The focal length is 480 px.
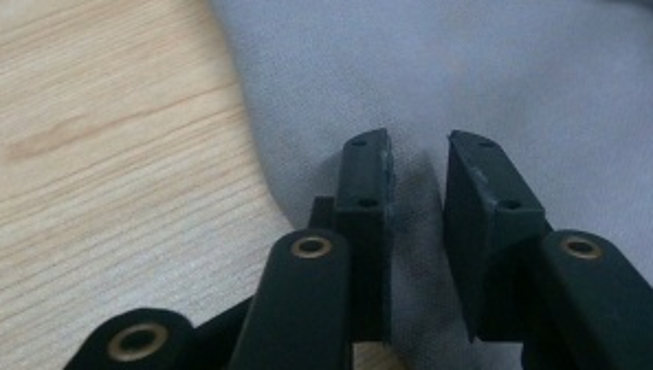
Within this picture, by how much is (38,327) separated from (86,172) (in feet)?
0.124

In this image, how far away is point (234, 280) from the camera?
112mm

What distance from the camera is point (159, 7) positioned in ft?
0.502

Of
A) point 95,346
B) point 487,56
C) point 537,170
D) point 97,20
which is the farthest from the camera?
point 97,20

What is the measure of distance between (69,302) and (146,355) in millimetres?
65

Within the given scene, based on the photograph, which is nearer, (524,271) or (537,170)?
(524,271)

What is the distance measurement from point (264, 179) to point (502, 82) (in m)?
0.064

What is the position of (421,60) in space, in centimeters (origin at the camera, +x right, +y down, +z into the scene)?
(2.5, -3.3, 12.3)

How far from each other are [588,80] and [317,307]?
0.313 ft

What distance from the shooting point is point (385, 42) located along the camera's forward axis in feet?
0.414

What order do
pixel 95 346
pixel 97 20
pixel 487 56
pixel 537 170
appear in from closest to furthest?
1. pixel 95 346
2. pixel 537 170
3. pixel 487 56
4. pixel 97 20

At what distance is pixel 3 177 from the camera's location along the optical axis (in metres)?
0.132

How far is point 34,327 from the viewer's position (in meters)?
0.113

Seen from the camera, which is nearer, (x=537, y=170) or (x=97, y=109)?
(x=537, y=170)

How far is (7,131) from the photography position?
138mm

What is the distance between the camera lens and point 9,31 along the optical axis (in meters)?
0.155

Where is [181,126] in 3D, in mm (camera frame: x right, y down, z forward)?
(-39, -16, 132)

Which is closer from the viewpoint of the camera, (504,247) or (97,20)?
(504,247)

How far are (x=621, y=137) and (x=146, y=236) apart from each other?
114 millimetres

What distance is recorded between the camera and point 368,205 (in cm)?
7.9

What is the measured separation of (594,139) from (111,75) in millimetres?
131

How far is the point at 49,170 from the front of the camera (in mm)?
131

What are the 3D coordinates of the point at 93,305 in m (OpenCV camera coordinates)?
(-0.052, 0.027, 0.114)
